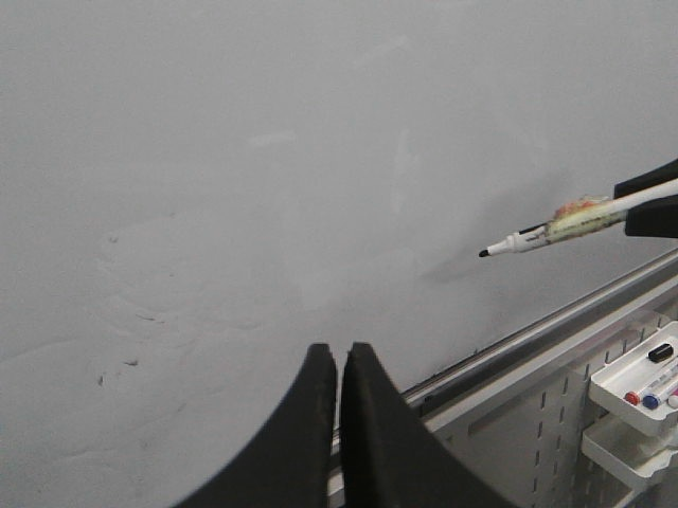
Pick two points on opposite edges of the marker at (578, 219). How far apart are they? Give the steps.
Actual size ≈ 2.2 cm
Edge pixels: (573, 203), (583, 234)
Size in pixels = sqrt((583 - 573)^2 + (234 - 203)^2) = 33 px
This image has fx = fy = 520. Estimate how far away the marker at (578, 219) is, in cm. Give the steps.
Depth = focal length * actual size / size in pixels = 520 * 2.2 / 33 = 34.7 cm
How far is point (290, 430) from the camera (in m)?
0.08
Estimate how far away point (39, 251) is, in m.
0.25
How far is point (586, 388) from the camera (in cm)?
62.8
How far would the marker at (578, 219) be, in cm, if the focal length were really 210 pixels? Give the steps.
Depth = focal length * actual size / size in pixels = 210 * 2.2 / 33 = 14.0 cm
